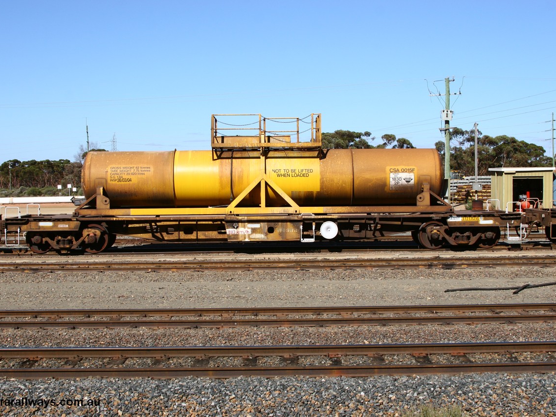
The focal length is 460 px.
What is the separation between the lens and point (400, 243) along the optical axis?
53.9 ft

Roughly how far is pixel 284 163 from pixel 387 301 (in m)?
6.55

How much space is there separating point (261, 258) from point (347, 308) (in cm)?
580

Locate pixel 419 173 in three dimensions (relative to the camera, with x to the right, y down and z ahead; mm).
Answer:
(4315, -1072, 14193)

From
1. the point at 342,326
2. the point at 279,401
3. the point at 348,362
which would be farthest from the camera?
the point at 342,326

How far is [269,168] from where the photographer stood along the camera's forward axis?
46.0 ft

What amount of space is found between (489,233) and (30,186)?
80.2 metres

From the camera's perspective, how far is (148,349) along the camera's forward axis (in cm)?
604

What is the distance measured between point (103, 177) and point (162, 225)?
7.51ft

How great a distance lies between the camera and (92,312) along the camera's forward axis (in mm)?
7854

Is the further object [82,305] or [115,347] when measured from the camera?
[82,305]

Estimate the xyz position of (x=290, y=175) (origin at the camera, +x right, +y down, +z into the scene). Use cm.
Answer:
(38, -99, 1405)

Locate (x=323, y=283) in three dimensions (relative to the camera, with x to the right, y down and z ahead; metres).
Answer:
(1.00, 1.64, 10.20)

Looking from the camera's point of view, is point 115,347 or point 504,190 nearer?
point 115,347

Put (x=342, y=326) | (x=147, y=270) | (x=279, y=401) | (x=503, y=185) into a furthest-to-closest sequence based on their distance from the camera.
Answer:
1. (x=503, y=185)
2. (x=147, y=270)
3. (x=342, y=326)
4. (x=279, y=401)

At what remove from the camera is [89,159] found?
46.9ft

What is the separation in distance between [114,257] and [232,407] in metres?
10.3

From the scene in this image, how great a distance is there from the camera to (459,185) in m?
35.5

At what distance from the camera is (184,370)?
5.42 m

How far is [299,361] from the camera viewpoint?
588 centimetres

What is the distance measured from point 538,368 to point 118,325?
5859 mm

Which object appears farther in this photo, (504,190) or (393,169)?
(504,190)

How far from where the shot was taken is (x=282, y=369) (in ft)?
17.8
